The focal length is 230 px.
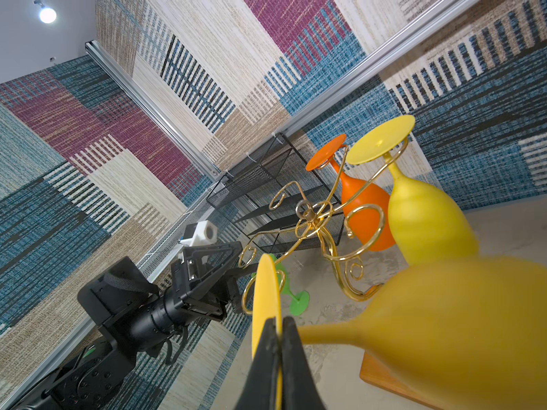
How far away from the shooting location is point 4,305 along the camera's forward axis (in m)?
0.527

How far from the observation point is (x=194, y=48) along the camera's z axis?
58.0cm

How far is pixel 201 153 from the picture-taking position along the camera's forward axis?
2.857 ft

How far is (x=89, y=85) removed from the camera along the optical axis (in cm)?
72.8

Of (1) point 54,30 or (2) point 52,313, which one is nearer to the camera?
(2) point 52,313

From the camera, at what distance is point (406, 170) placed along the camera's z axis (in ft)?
1.807

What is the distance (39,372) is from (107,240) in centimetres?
29.2

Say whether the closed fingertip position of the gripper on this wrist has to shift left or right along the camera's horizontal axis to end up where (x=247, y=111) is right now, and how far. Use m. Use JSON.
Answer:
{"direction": "left", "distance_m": 0.072}

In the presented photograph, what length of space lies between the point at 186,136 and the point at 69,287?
1.748ft

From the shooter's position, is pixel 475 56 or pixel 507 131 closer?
pixel 475 56

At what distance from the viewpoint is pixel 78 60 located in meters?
0.725

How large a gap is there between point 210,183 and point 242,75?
43.7cm

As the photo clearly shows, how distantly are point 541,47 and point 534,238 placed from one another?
28.2 centimetres

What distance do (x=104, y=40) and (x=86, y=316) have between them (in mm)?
743

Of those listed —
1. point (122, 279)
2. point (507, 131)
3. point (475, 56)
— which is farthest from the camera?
point (507, 131)

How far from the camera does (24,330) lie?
536 millimetres

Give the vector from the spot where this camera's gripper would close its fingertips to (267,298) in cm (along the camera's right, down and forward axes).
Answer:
(-0.4, -1.1, 0.8)

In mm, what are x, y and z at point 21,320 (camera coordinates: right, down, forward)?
(-568, 243, 537)

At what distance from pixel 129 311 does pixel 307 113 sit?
46.9 cm

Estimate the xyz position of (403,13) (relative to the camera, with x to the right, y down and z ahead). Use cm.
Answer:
(21.4, -29.5, 37.1)

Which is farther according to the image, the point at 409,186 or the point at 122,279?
the point at 122,279

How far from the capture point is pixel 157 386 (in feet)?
2.166

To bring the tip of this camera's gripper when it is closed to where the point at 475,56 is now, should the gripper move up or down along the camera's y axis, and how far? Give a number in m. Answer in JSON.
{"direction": "up", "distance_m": 0.277}

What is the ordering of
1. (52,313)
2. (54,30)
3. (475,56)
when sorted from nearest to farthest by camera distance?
(475,56) < (52,313) < (54,30)

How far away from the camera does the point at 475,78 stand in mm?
385

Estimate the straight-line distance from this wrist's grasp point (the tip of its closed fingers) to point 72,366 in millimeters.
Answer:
348

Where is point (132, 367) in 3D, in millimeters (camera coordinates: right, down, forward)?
(-175, 190, 294)
